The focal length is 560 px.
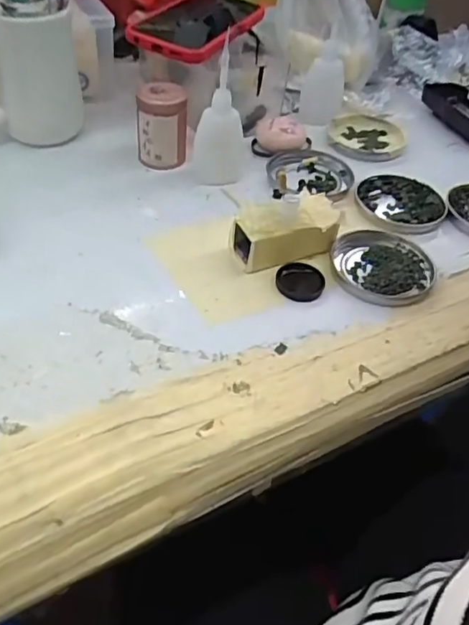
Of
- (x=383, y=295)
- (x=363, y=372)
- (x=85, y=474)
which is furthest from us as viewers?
(x=383, y=295)

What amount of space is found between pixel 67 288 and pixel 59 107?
21.1 centimetres

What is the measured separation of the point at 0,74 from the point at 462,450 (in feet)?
1.805

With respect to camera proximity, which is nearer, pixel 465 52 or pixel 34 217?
pixel 34 217

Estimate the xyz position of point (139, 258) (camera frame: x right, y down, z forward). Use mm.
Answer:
(-72, -41, 424)

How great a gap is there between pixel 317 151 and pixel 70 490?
39.9cm

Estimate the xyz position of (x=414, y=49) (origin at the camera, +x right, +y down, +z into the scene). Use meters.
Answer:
(0.227, -0.333, 0.705)

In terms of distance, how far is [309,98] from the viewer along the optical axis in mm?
636

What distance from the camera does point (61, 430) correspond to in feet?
1.018

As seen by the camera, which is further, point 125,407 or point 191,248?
point 191,248

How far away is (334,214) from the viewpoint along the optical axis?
1.419ft

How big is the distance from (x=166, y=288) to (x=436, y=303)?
0.199 metres

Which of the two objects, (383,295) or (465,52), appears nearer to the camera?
(383,295)

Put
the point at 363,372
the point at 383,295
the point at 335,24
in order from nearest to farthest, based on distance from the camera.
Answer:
the point at 363,372
the point at 383,295
the point at 335,24

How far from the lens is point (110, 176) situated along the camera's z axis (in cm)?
50.3

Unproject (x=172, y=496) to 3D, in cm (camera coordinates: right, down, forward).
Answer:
(-3.3, 9.8, 30.0)

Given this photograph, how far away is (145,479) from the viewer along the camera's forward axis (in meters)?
0.296

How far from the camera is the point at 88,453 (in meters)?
0.298

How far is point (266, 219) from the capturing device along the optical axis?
1.353 ft

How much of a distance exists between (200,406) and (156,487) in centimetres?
5.7

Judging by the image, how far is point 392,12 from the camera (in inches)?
29.05

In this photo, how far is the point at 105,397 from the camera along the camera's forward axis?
33.5 centimetres

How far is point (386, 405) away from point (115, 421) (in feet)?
0.565
